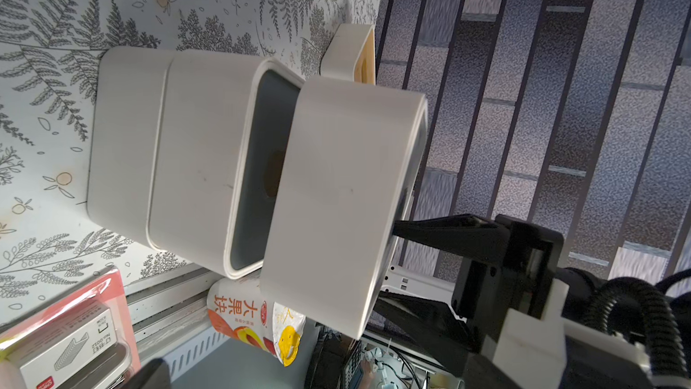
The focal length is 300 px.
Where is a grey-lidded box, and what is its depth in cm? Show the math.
Location: (345, 200)
Edges: (319, 321), (369, 84)
Apparent span = √((369 - 319)² + (321 - 84)²) = 242 px
True span ≈ 11.3 cm
Depth = focal length × true span / apparent span = 300 × 11.3 / 242 = 14.0 cm
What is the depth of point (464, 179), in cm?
76.0
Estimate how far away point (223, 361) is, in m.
0.428
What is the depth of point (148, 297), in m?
0.282
